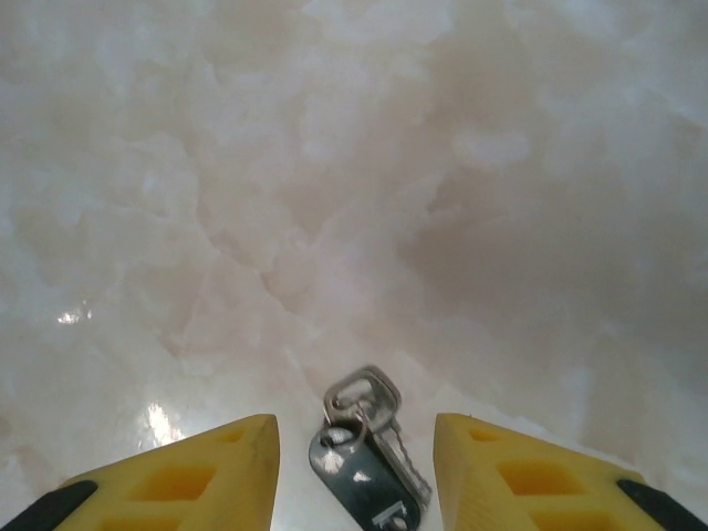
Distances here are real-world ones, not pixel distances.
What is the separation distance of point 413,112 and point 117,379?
147 millimetres

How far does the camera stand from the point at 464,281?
151mm

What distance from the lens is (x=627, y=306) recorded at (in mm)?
146

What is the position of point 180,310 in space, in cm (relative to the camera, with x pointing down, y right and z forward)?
(1.5, -6.4, 16.1)

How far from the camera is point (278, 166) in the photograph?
157mm

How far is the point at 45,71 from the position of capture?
0.165m

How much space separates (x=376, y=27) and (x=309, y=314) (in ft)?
0.345

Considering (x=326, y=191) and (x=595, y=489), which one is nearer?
(x=595, y=489)

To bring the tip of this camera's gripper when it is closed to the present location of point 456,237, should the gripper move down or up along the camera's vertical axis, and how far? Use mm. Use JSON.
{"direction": "up", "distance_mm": 47}

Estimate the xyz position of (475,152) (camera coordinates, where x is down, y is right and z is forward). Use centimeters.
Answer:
(-4.1, 4.2, 15.1)

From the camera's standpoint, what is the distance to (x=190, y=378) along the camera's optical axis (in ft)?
0.527

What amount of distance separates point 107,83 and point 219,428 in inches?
5.71

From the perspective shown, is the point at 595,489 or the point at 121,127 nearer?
the point at 595,489

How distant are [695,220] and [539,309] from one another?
0.194 ft

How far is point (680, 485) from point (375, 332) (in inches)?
4.52

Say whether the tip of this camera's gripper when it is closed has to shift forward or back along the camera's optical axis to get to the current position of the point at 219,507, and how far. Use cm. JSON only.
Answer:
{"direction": "back", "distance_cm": 3.4}

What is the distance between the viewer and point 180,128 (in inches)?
6.30

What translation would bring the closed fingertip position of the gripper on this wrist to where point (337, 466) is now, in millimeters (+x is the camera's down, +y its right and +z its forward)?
(35, -6, 62)

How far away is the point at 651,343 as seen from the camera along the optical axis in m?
0.146

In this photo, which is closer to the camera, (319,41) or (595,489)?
(595,489)

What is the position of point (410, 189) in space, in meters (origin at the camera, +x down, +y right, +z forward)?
(-0.028, 0.020, 0.153)

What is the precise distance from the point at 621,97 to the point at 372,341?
0.119 metres

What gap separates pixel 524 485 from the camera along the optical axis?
72 mm

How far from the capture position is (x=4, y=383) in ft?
0.549

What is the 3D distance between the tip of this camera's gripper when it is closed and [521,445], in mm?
34
